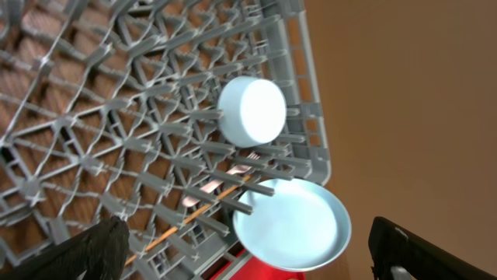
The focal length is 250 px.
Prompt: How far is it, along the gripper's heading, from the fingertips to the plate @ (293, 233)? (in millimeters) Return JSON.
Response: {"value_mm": 228}

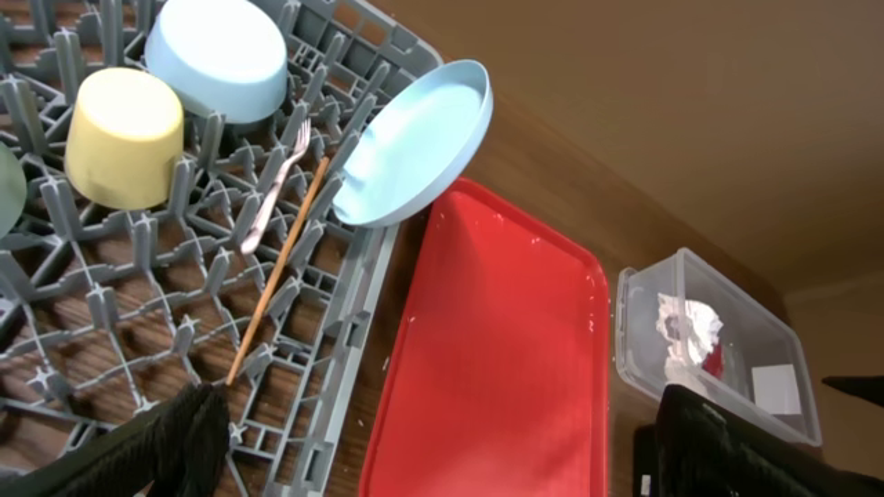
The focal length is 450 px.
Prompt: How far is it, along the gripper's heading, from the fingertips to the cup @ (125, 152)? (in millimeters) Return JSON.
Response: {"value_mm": 216}

